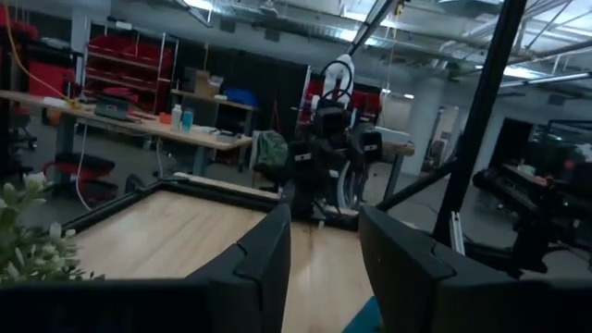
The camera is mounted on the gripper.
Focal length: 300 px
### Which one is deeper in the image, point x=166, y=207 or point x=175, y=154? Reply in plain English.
Comparing point x=175, y=154 with point x=166, y=207, the object at greater depth is point x=175, y=154.

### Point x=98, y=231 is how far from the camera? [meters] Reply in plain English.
By my estimate, point x=98, y=231 is 0.514 m from the camera.

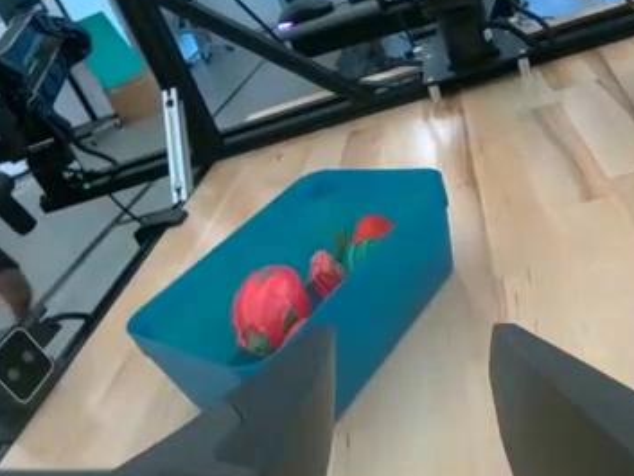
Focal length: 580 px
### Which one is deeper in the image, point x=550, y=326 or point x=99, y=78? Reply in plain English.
Comparing point x=99, y=78 with point x=550, y=326, the object at greater depth is point x=99, y=78.

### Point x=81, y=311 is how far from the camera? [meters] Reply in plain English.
By my estimate, point x=81, y=311 is 0.596 m from the camera.

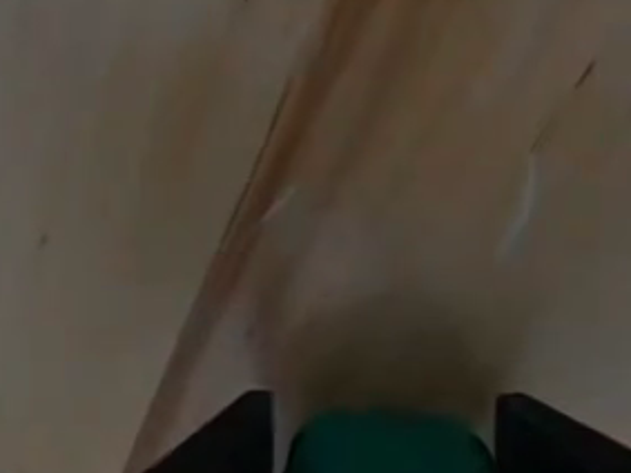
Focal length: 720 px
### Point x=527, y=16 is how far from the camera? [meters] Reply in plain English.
By my estimate, point x=527, y=16 is 0.092 m from the camera.

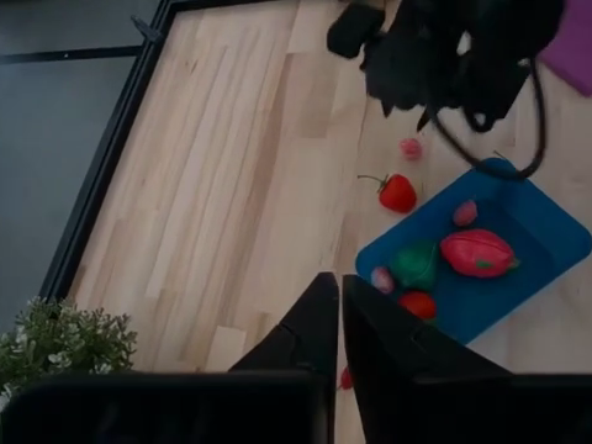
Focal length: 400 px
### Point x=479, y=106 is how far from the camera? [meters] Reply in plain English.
By my estimate, point x=479, y=106 is 0.344 m from the camera.

